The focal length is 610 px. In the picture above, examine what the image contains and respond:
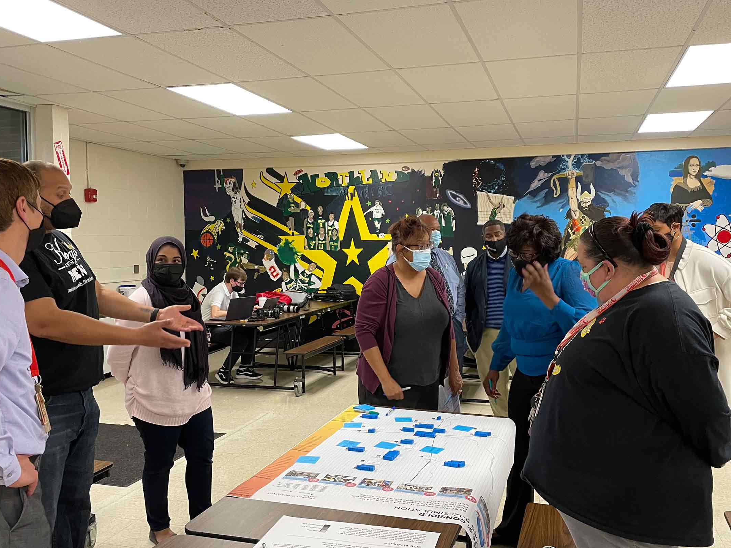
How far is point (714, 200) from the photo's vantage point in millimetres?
7525

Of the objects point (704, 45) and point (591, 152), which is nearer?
point (704, 45)

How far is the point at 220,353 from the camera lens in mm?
8571

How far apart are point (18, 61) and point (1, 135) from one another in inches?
56.9

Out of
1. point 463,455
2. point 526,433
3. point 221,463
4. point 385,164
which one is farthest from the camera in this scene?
point 385,164

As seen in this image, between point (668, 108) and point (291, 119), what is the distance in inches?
141

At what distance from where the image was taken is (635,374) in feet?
5.33

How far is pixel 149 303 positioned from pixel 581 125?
5.26 metres

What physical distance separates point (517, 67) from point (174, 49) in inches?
91.3

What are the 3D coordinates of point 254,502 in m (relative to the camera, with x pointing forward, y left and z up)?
(1.79, 0.33, -0.67)

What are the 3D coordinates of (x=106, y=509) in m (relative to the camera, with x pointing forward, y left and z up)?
(3.61, 1.54, -1.40)

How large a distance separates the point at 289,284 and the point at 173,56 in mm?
5436

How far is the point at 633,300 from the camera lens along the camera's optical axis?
5.47 ft

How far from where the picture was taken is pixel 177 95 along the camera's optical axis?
197 inches

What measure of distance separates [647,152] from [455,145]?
2392mm

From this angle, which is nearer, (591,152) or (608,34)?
(608,34)

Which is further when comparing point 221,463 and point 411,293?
point 221,463

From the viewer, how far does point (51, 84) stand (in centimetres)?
468

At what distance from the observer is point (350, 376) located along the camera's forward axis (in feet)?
23.9

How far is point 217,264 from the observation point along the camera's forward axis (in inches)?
369

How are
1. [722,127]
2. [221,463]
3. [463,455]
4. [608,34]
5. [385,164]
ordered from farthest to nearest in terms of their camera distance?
[385,164] > [722,127] > [221,463] > [608,34] > [463,455]

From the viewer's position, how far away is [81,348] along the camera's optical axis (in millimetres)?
2226

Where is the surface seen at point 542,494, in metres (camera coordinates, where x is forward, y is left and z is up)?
(1.80, -0.52, -0.65)
